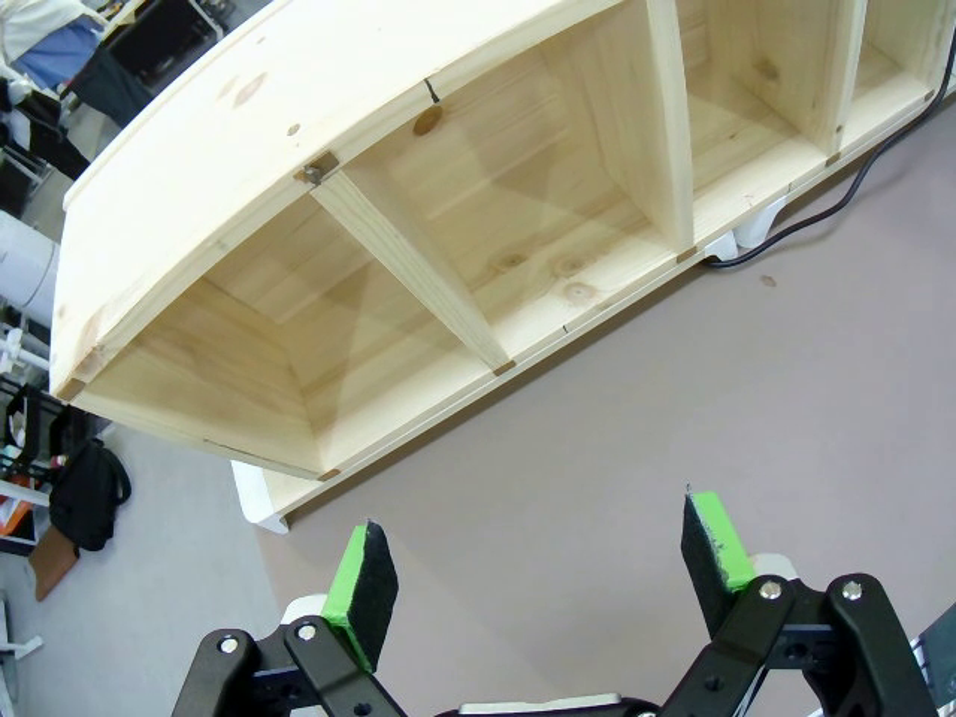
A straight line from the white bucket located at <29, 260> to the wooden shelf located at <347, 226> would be 178.6 centimetres long.
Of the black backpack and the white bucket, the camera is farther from the black backpack.
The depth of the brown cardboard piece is 207.9 centimetres.
